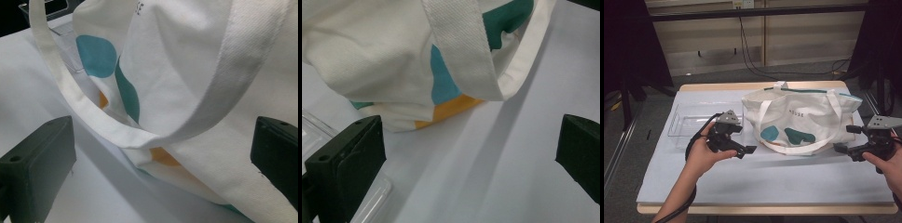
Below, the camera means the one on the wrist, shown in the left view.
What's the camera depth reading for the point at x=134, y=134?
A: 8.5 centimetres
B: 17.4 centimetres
B
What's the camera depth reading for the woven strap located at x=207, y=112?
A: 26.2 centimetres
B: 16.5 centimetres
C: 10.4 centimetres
C
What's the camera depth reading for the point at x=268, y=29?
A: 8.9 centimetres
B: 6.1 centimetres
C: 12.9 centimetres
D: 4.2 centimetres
A
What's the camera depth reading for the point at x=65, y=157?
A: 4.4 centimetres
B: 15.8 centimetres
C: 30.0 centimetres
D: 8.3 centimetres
D
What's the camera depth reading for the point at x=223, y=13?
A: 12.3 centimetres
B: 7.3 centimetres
A
